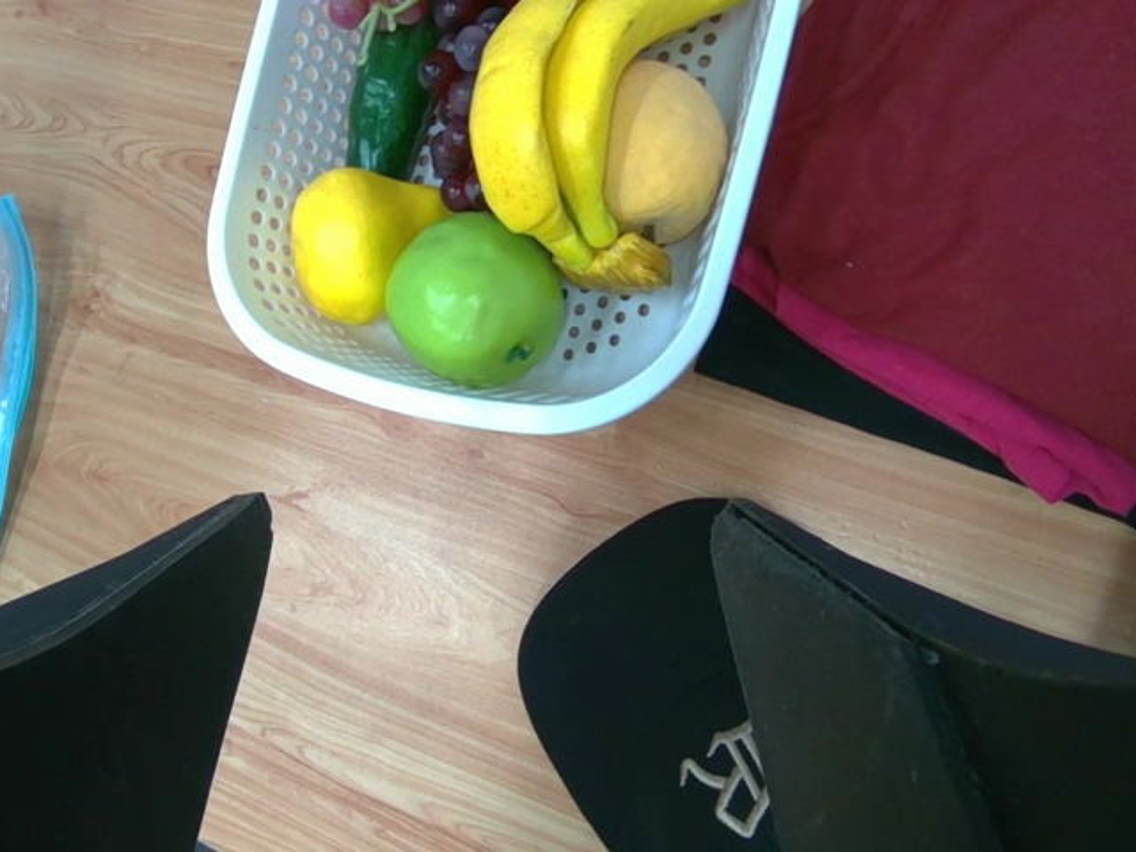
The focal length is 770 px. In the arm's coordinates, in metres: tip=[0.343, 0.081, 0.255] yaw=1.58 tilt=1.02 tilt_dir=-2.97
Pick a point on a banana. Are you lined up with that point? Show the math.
Banana: at (579, 134)
Where the gripper would land if it went straight down: (620, 513)
Gap right in the image ≈ -0.001 m
Gap up in the image ≈ 0.147 m
Image right, in the arm's axes = (cos(yaw), sin(yaw)) = (cos(1.58), sin(1.58)) = (-0.009, 1.000)
Image up, in the arm's axes = (-sin(yaw), cos(yaw)) = (-1.000, -0.009)
Move = gap right · image right + gap up · image up = -0.001 · (-0.009, 1.000) + 0.147 · (-1.000, -0.009) = (-0.147, -0.002) m
Goal = tip + move = (0.343, 0.081) + (-0.147, -0.002) = (0.196, 0.079) m
Distance to move = √((-0.147)² + (-0.002)²) = 0.147 m
Lined up (within 0.02 m)? 0.147 ≥ 0.02, so no
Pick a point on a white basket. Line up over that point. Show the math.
White basket: at (632, 336)
Where the gripper would land if it went straight down: (620, 513)
Gap right in the image ≈ 0.009 m
Gap up in the image ≈ 0.088 m
Image right, in the arm's axes = (cos(yaw), sin(yaw)) = (cos(1.58), sin(1.58)) = (-0.009, 1.000)
Image up, in the arm's axes = (-sin(yaw), cos(yaw)) = (-1.000, -0.009)
Move = gap right · image right + gap up · image up = 0.009 · (-0.009, 1.000) + 0.088 · (-1.000, -0.009) = (-0.088, 0.008) m
Goal = tip + move = (0.343, 0.081) + (-0.088, 0.008) = (0.255, 0.089) m
Distance to move = √((-0.088)² + 0.008²) = 0.088 m
Lined up already (within 0.02 m)? 0.088 ≥ 0.02, so no
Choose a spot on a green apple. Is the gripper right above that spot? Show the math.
Green apple: at (474, 306)
Where the gripper would land if it went straight down: (620, 513)
Gap right in the image ≈ -0.051 m
Gap up in the image ≈ 0.088 m
Image right, in the arm's axes = (cos(yaw), sin(yaw)) = (cos(1.58), sin(1.58)) = (-0.009, 1.000)
Image up, in the arm's axes = (-sin(yaw), cos(yaw)) = (-1.000, -0.009)
Move = gap right · image right + gap up · image up = -0.051 · (-0.009, 1.000) + 0.088 · (-1.000, -0.009) = (-0.088, -0.052) m
Goal = tip + move = (0.343, 0.081) + (-0.088, -0.052) = (0.255, 0.029) m
Distance to move = √((-0.088)² + (-0.052)²) = 0.102 m
Lined up (within 0.02 m)? 0.102 ≥ 0.02, so no
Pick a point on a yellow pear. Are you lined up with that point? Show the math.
Yellow pear: at (364, 212)
Where the gripper would land if it went straight down: (620, 513)
Gap right in the image ≈ -0.109 m
Gap up in the image ≈ 0.141 m
Image right, in the arm's axes = (cos(yaw), sin(yaw)) = (cos(1.58), sin(1.58)) = (-0.009, 1.000)
Image up, in the arm's axes = (-sin(yaw), cos(yaw)) = (-1.000, -0.009)
Move = gap right · image right + gap up · image up = -0.109 · (-0.009, 1.000) + 0.141 · (-1.000, -0.009) = (-0.140, -0.110) m
Goal = tip + move = (0.343, 0.081) + (-0.140, -0.110) = (0.203, -0.029) m
Distance to move = √((-0.140)² + (-0.110)²) = 0.178 m
Lined up (within 0.02 m)? 0.178 ≥ 0.02, so no
